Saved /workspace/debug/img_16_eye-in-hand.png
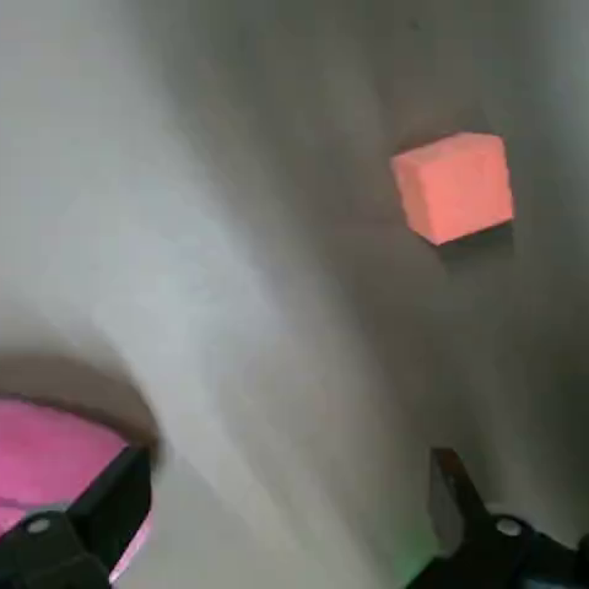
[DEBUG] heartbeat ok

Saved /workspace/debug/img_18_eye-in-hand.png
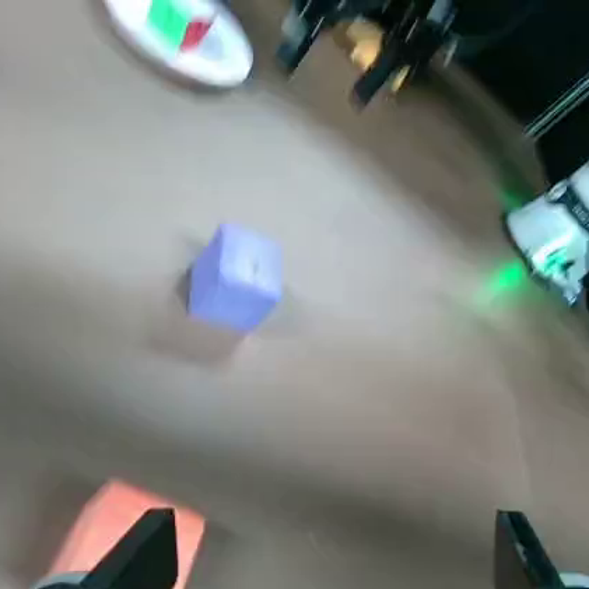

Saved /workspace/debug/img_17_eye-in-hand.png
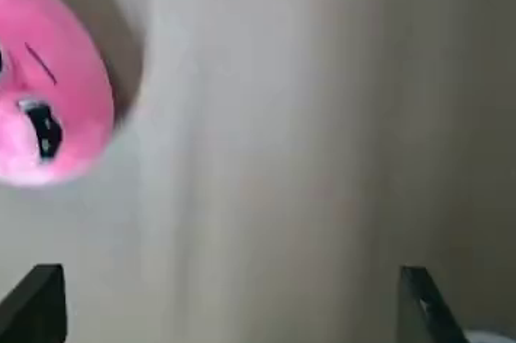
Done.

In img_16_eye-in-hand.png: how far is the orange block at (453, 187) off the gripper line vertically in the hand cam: up 10.7 cm
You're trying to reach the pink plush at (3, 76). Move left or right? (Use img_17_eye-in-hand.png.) left
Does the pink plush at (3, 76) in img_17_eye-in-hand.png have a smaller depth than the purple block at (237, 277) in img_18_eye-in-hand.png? yes
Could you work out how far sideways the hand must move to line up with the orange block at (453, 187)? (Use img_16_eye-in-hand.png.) right 10.0 cm
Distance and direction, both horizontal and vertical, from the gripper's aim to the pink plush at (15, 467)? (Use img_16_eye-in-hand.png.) left 19.4 cm, down 7.8 cm
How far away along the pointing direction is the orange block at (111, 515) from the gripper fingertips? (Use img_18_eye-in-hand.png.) ~13.4 cm
